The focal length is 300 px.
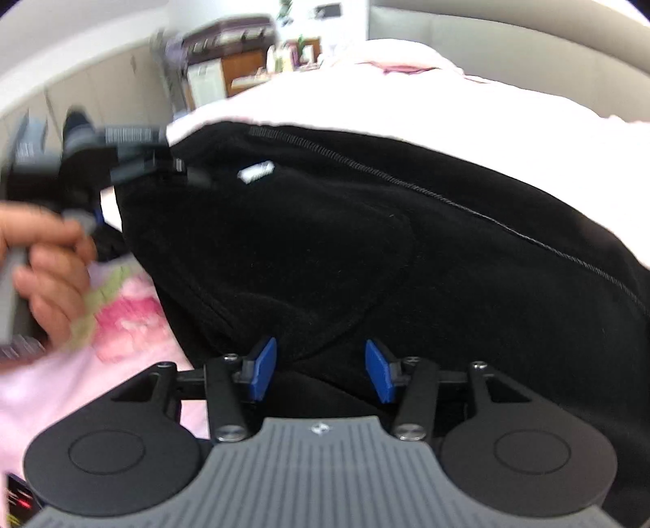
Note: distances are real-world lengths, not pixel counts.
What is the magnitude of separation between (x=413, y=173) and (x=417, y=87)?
1.790 feet

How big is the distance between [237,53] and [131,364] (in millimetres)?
1905

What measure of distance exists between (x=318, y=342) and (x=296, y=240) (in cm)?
6.7

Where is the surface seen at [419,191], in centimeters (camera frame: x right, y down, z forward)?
(7.4, -6.5, 22.4)

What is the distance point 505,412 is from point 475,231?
0.467ft

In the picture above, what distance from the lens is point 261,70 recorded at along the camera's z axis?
147.4cm

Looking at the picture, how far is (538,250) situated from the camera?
0.602 feet

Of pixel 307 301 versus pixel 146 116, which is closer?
pixel 307 301

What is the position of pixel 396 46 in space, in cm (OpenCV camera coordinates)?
(21.6, -67.5, 70.1)

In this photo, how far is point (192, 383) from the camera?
3.32 inches

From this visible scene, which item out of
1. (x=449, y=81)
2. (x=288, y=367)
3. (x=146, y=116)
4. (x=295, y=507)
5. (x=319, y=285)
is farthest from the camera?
(x=146, y=116)

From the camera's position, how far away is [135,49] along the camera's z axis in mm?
1927

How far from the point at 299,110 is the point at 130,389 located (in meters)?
0.571

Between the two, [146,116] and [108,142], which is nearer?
[108,142]

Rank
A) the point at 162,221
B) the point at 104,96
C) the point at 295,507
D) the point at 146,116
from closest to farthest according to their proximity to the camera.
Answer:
the point at 295,507 < the point at 162,221 < the point at 104,96 < the point at 146,116

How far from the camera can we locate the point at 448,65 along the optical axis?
2.222ft

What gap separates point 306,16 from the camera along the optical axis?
133.0cm

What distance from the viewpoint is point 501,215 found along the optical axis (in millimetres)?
206

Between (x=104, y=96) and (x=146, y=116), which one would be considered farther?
(x=146, y=116)

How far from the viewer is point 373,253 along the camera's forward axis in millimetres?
176

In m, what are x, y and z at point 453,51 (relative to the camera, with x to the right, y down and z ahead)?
(0.481, -0.822, 0.828)

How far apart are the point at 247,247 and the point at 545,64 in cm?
113.0

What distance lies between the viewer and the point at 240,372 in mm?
95
